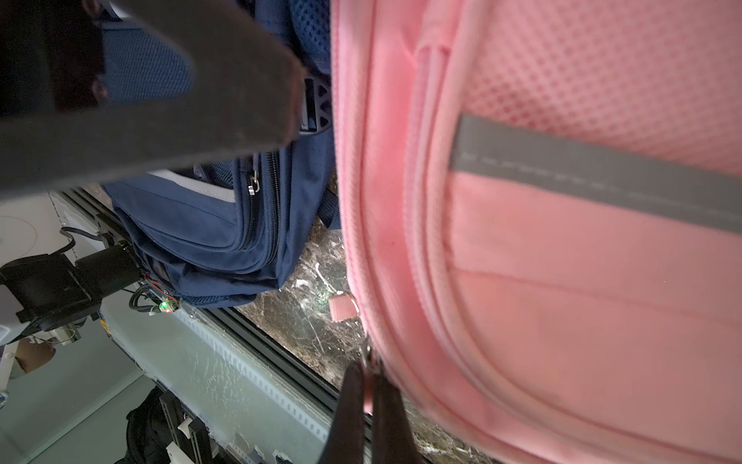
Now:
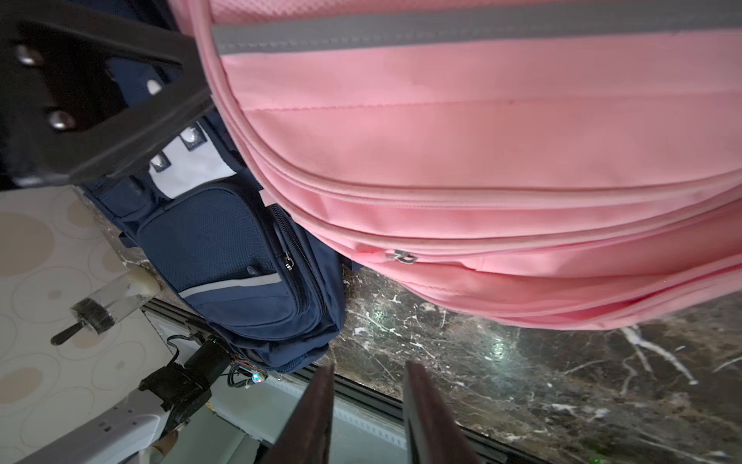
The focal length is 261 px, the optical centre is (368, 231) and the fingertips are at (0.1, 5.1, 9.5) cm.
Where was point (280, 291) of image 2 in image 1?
[227, 214]
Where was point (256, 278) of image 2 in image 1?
[201, 183]
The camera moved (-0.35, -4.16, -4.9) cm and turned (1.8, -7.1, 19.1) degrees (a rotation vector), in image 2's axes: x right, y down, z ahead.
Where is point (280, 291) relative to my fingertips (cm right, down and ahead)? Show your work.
Match in image 1: (227, 214)
Lens distortion: small, but non-square pixels can throw off triangulation
Estimated depth ≈ 26.6 cm
Right of the camera ≈ -9.0 cm
Down from the camera ≈ 5.7 cm
Offset = (right, down, depth) - fingertips = (-9.0, 5.7, 26.6) - (0.1, 5.1, 9.5) = (-9.1, 0.6, 17.1) cm
Between the fingers? no
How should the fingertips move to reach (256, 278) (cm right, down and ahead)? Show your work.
Match in image 1: (201, 183)
Lens distortion: small, but non-square pixels can throw off triangulation
Estimated depth ≈ 27.4 cm
Right of the camera ≈ -11.8 cm
Down from the camera ≈ 4.6 cm
Offset = (right, down, depth) - fingertips = (-11.8, 4.6, 27.4) - (0.1, 5.1, 9.5) = (-11.9, -0.5, 17.9) cm
Between the fingers? no
